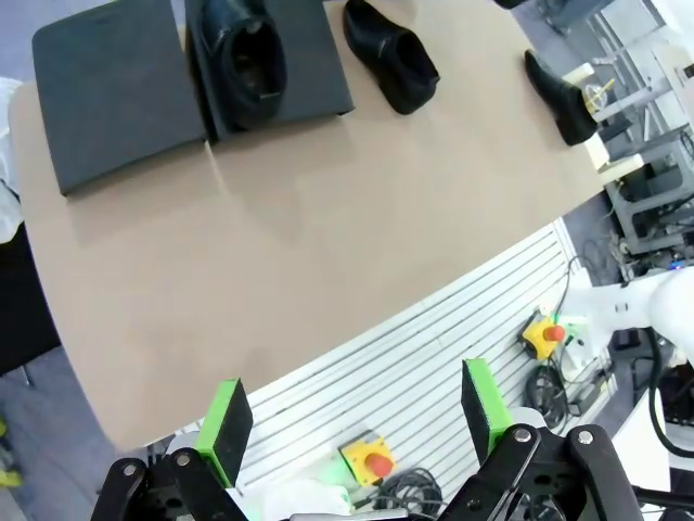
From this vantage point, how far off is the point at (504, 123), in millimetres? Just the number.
772

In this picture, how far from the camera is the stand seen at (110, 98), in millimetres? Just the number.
415

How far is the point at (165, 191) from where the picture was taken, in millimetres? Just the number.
510

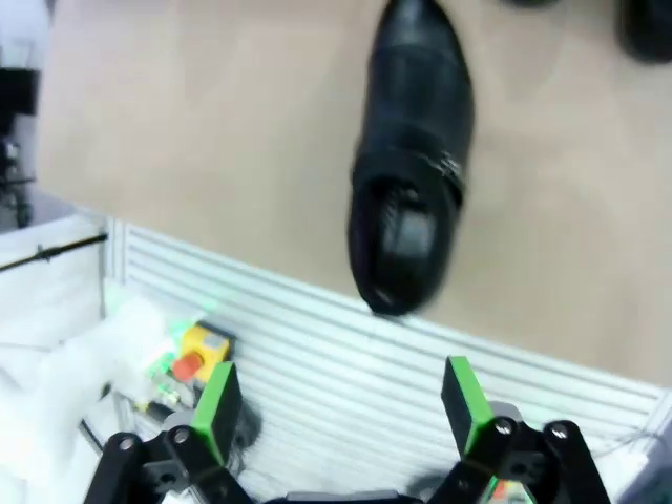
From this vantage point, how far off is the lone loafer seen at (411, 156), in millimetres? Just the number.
230

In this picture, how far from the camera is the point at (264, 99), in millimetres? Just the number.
343

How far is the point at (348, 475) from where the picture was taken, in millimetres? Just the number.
629

